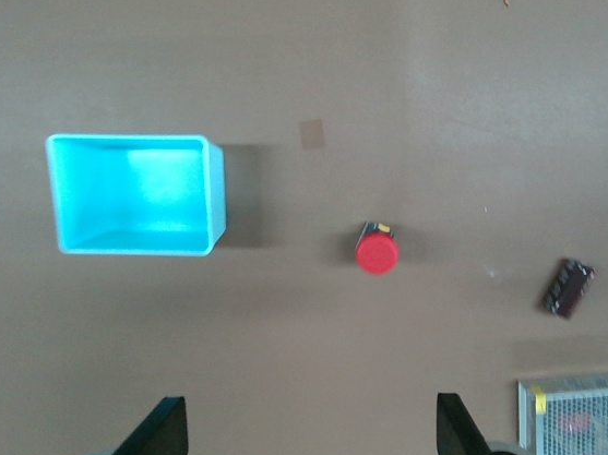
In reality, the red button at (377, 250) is 1.5 inches wide.
